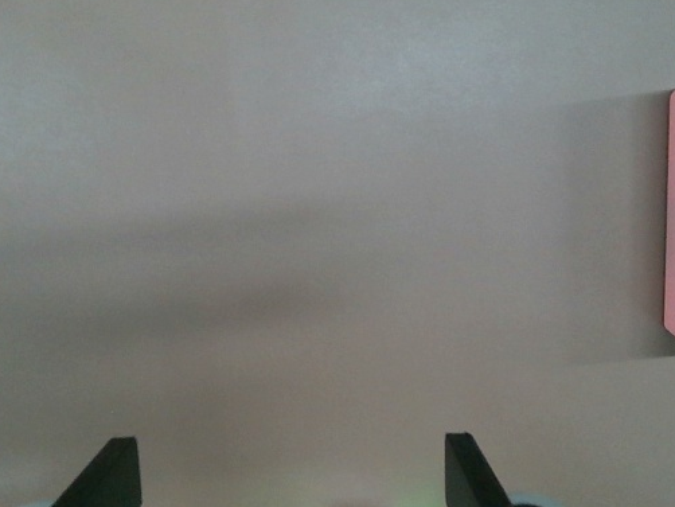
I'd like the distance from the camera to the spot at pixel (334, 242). approximately 0.651 meters
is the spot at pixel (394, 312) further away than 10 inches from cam yes
